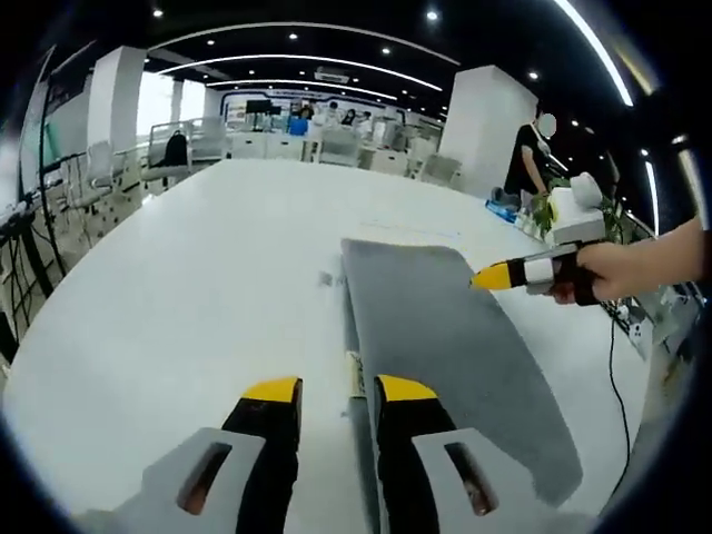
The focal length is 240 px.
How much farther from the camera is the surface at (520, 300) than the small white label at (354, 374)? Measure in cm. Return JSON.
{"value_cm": 13.2}

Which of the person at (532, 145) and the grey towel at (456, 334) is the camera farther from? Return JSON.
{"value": "person"}

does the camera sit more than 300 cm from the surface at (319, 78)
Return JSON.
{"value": true}

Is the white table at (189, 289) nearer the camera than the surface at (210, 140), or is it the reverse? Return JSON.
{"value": "white table at (189, 289)"}

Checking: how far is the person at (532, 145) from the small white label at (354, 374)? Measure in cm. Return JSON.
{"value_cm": 181.0}

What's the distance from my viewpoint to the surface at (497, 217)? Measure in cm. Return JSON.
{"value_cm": 79.7}

